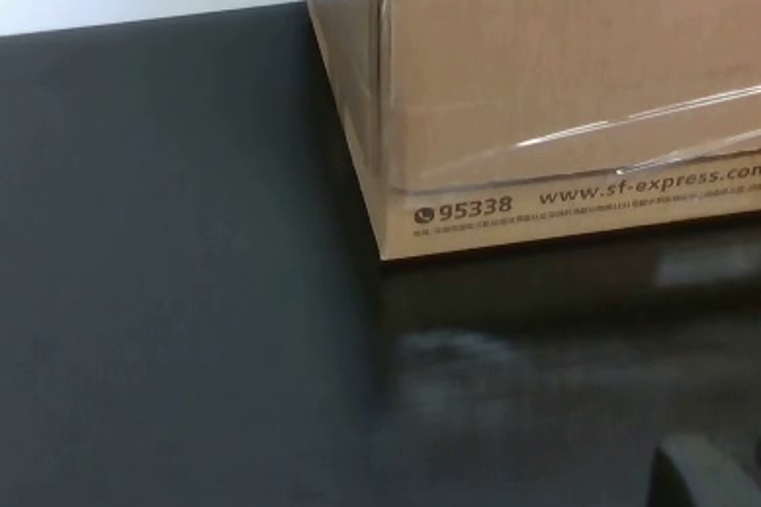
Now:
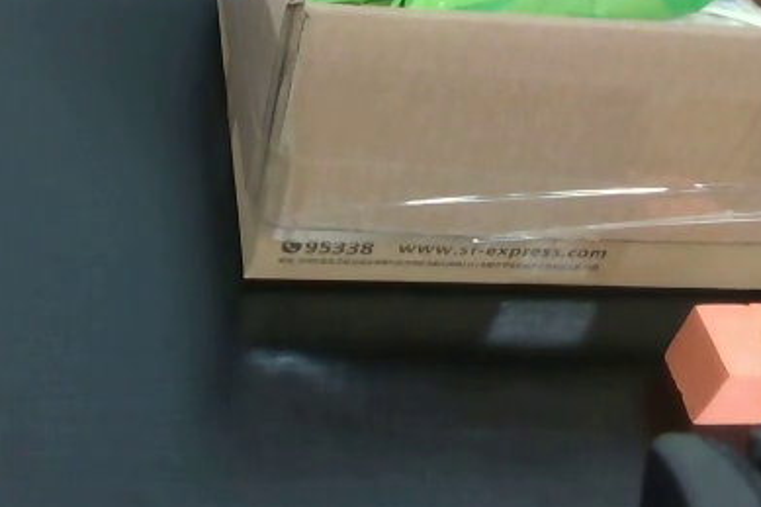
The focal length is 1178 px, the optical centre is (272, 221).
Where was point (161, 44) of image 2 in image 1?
[258, 61]
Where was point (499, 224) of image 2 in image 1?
[643, 151]
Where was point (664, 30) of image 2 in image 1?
out of view
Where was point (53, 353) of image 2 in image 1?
[195, 362]
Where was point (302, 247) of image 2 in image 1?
[435, 214]
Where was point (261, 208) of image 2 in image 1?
[384, 176]
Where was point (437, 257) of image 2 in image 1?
[583, 203]
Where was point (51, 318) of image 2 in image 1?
[188, 329]
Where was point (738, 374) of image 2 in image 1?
out of view
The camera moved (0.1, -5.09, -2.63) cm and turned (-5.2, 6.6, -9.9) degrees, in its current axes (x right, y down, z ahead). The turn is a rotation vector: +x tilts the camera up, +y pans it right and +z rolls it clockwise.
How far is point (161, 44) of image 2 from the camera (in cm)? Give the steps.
Match in image 1: (258, 61)
Lens distortion: small
Without the rotation = (258, 61) rotated by (5.2, -6.6, 9.9) degrees = (159, -62)
Shift in y = -62 - 44 = -106 px
Pixels from centre = -62 - 221 = -283 px
Depth = (focal length * move down - pixels from centre * move ahead) / shift = (1178 * (-5.09) - (-283) * (-2.63)) / (-106) = (-5996.02 - 744.29) / (-106) = -6740.31 / (-106) = 63.6 cm
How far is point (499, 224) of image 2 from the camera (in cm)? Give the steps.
Match in image 1: (643, 151)
Lens distortion: small
Without the rotation = (643, 151) rotated by (5.2, -6.6, 9.9) degrees = (516, 99)
Shift in y = 99 - 224 = -125 px
Pixels from centre = 99 - 221 = -122 px
Depth = (focal length * move down - pixels from centre * move ahead) / shift = (1178 * (-5.09) - (-122) * (-2.63)) / (-125) = (-5996.02 - 320.86) / (-125) = -6316.88 / (-125) = 50.5 cm
